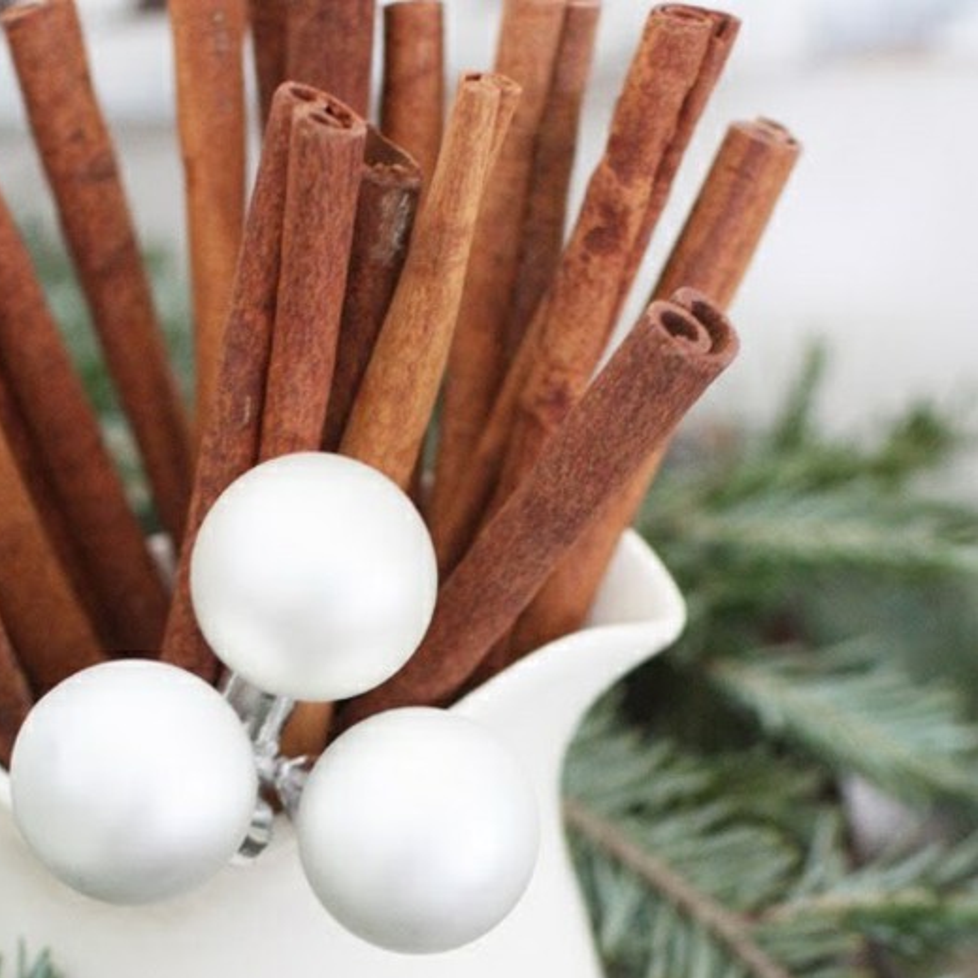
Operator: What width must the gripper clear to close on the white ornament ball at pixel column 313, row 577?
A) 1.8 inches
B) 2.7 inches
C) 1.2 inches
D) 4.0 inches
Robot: C) 1.2 inches
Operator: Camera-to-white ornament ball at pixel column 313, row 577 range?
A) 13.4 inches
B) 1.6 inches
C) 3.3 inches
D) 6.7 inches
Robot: A) 13.4 inches
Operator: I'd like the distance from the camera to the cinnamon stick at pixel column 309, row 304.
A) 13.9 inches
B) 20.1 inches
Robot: A) 13.9 inches
